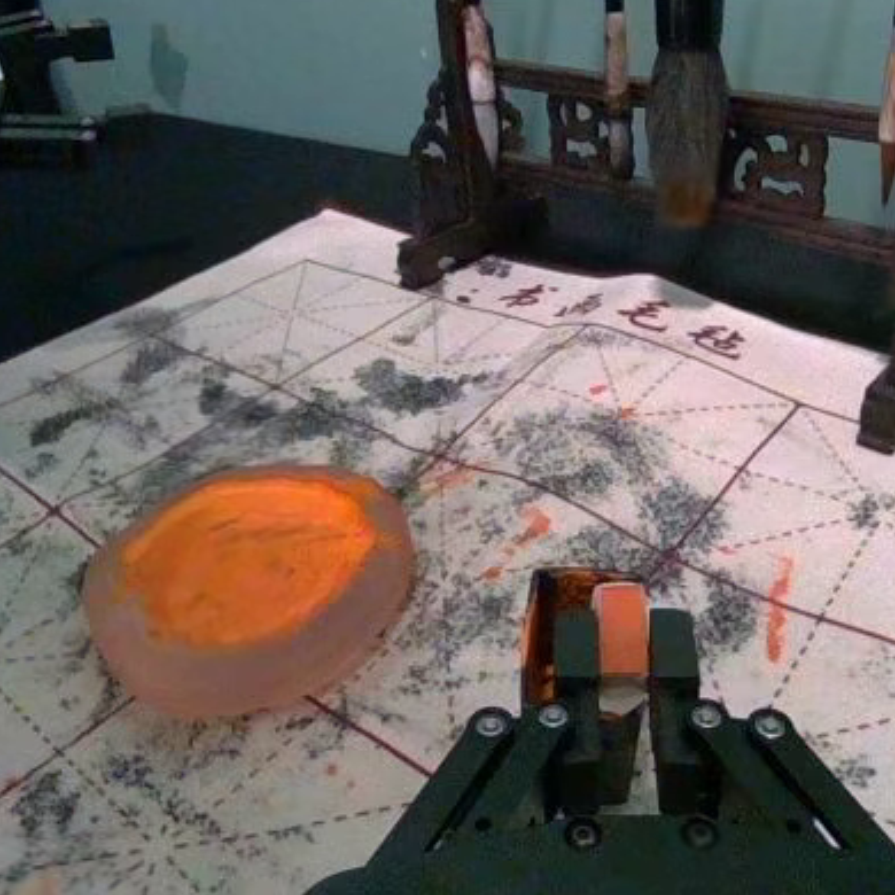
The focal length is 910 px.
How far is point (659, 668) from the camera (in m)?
0.145
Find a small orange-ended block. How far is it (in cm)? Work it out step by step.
Position in the image: (618, 625)
Edge pixels: (620, 581), (620, 685)
Apparent size = 685 − 581 = 104 px
Actual size ≈ 1.7 cm
Depth = focal length × actual size / apparent size = 910 × 1.7 / 104 = 14.9 cm
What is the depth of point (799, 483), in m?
0.305
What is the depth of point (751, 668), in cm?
24.4
